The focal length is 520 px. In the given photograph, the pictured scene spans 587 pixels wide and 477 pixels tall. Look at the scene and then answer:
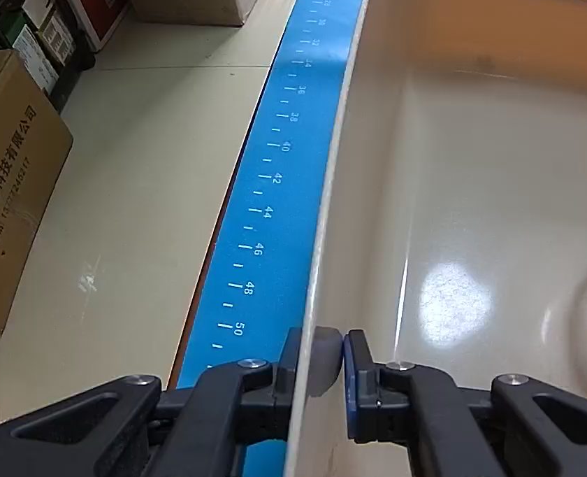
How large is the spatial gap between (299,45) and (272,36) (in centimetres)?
70.6

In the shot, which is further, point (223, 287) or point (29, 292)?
point (29, 292)

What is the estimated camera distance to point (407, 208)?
238 millimetres

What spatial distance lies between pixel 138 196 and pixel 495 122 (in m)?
0.661

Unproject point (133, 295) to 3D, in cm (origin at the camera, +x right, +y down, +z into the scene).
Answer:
(-23.5, 8.4, 74.0)

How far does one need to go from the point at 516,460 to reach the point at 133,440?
0.201 feet

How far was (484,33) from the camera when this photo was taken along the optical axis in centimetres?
25.4

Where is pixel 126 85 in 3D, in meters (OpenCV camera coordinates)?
(-0.320, -0.286, 0.930)

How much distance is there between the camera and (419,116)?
0.856 feet

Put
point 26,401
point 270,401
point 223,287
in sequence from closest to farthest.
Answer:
point 270,401
point 223,287
point 26,401

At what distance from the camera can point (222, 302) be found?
0.225 metres

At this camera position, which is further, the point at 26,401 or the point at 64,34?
the point at 64,34

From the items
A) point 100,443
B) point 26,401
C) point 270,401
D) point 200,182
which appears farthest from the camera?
point 200,182

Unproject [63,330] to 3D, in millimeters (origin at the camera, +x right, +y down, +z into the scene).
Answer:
(-345, 139, 724)

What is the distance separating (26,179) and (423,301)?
28.94 inches

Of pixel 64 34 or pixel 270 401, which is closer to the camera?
pixel 270 401

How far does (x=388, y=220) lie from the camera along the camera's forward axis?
0.229 meters

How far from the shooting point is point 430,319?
216 millimetres

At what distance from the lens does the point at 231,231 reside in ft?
0.788

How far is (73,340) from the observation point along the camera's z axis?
0.716 meters

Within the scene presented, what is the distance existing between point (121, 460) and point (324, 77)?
0.245m

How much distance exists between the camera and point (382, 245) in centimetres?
22.2

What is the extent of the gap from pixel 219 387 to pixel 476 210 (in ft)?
0.589
